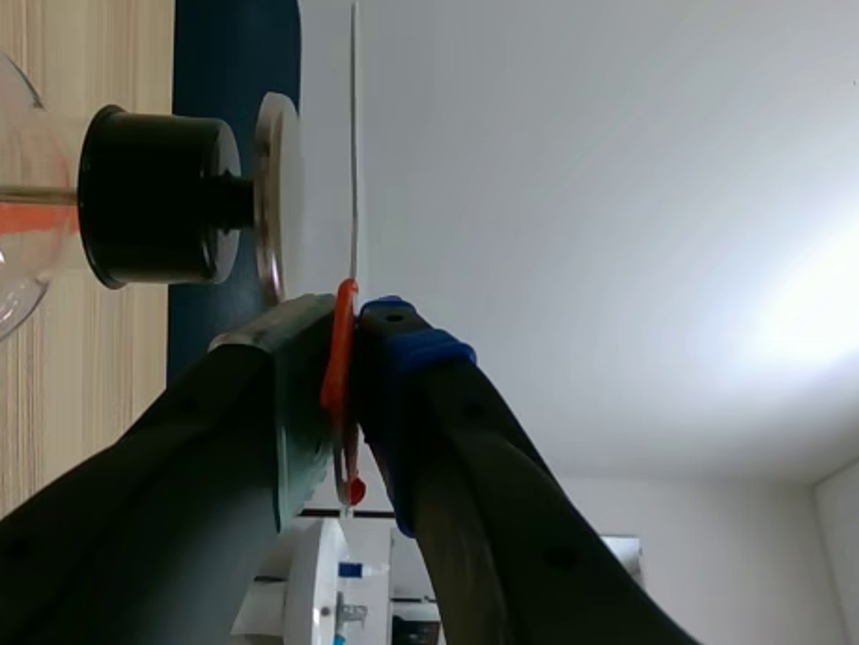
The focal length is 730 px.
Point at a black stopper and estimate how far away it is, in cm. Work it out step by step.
Pixel: (167, 199)
Edges: (166, 116), (166, 283)
Size in pixels = 283 - 116 = 167 px
Real size ≈ 3.4 cm
Distance from the camera = focal length · real size / size in pixels = 730 · 3.4 / 167 = 14.9 cm
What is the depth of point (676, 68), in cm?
113.7
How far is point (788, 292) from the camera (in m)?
1.611
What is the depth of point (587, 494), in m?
2.571
